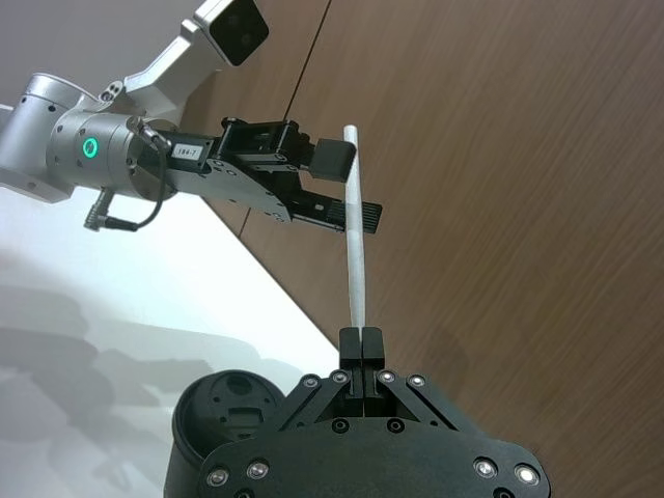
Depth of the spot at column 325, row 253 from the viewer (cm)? 61.4
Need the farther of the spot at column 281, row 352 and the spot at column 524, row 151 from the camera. spot at column 281, row 352
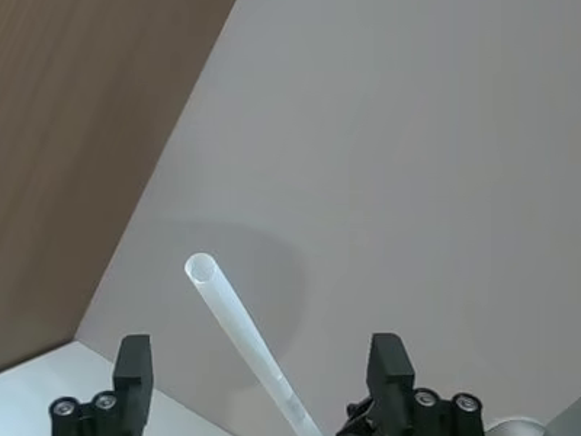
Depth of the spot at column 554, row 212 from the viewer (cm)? 66.3
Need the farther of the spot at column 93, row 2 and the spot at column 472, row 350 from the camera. spot at column 472, row 350
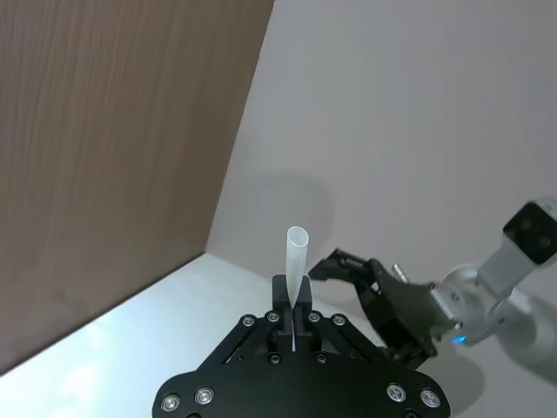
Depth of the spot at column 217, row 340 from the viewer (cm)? 55.3
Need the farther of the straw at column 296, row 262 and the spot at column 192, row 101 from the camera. spot at column 192, row 101
